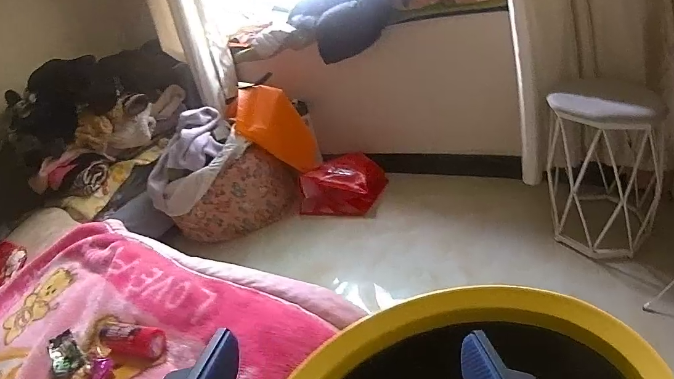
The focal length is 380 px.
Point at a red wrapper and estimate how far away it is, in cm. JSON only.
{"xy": [137, 340], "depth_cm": 34.2}
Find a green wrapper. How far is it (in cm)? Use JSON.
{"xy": [63, 353], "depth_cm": 36.0}
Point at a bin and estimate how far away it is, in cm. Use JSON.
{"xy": [476, 304], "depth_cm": 26.8}
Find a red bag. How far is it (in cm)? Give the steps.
Location: (341, 183)
Opposite edges: (299, 184), (387, 184)
Apparent size = 387 - 299 = 88 px
Actual size ≈ 36.9 cm
Distance from the camera = focal length × actual size / apparent size = 380 × 36.9 / 88 = 159.3 cm
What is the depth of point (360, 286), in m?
1.150
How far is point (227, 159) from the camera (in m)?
1.408
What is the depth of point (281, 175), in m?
1.590
